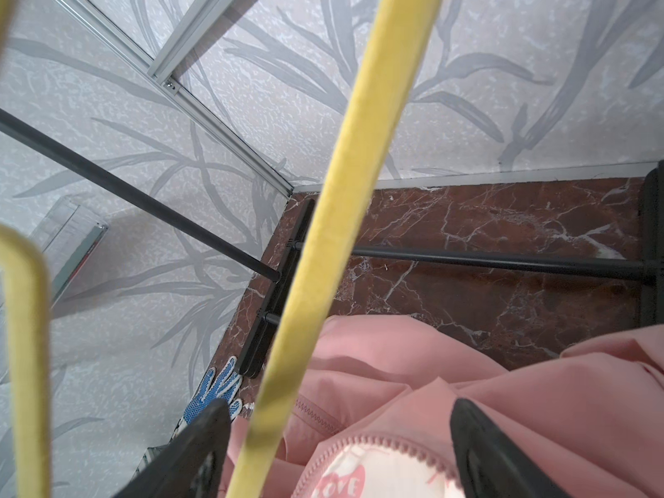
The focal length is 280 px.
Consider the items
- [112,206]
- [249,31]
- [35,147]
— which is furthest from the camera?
[112,206]

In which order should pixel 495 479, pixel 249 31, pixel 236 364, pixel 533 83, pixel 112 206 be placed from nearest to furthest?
pixel 495 479 → pixel 533 83 → pixel 249 31 → pixel 236 364 → pixel 112 206

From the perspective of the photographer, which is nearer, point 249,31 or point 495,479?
point 495,479

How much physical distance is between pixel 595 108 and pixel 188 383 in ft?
3.079

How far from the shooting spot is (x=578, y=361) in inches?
5.69

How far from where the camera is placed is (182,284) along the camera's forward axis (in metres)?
0.711

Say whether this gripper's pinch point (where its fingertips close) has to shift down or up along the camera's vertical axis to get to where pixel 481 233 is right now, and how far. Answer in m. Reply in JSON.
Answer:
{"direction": "up", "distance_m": 0.072}

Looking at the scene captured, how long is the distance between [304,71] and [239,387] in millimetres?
568

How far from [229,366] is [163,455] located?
2.033 ft

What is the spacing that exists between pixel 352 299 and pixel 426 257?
6.08 inches

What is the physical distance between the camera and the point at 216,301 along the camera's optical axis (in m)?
0.774

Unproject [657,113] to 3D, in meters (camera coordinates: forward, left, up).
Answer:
(0.291, -0.347, 0.134)

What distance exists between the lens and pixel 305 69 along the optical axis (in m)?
0.451

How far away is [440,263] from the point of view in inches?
16.78

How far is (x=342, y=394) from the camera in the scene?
9.68 inches

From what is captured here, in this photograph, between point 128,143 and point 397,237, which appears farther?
point 128,143

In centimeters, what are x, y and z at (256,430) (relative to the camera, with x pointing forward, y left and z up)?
(8.1, 2.2, -4.9)

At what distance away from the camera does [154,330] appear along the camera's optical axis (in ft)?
2.230

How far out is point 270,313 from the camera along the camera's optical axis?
579 mm

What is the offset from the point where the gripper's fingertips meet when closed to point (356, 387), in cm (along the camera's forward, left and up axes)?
(14.7, -1.9, -6.1)

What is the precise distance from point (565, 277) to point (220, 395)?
0.634 m

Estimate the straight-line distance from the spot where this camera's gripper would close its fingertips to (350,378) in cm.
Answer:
16.4

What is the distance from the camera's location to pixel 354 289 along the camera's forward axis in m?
0.510

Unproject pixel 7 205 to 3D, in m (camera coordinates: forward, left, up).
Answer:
(0.507, 0.573, 0.072)

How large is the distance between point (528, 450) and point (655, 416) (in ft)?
0.199

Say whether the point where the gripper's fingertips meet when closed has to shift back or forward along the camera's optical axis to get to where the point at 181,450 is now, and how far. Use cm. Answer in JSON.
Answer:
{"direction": "back", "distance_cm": 2.5}

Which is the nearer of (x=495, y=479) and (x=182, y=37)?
(x=495, y=479)
